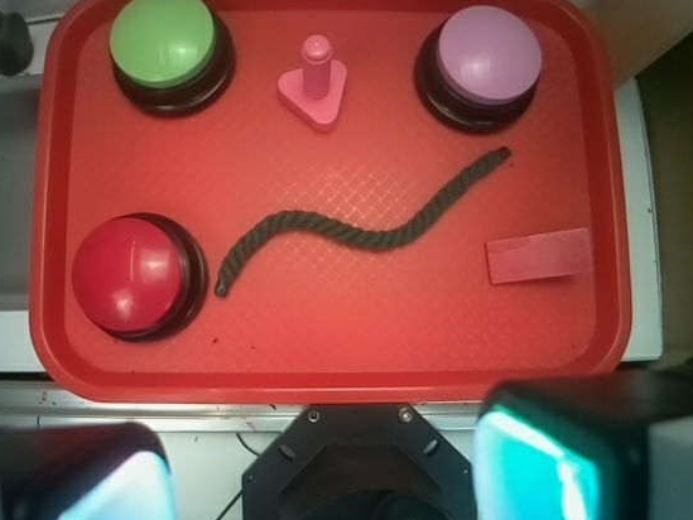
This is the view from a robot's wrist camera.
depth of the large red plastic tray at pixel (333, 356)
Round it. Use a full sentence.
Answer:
The z-distance from the camera to the large red plastic tray at pixel (333, 356) is 28 cm.
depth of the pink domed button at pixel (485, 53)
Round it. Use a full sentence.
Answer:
The z-distance from the camera to the pink domed button at pixel (485, 53) is 26 cm.
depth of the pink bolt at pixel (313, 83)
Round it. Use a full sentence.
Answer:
The z-distance from the camera to the pink bolt at pixel (313, 83) is 27 cm.
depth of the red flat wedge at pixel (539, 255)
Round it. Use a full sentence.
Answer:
The z-distance from the camera to the red flat wedge at pixel (539, 255) is 28 cm.
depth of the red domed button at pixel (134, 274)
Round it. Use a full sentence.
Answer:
The z-distance from the camera to the red domed button at pixel (134, 274) is 24 cm.
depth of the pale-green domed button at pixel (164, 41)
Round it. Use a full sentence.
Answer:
The z-distance from the camera to the pale-green domed button at pixel (164, 41) is 26 cm.
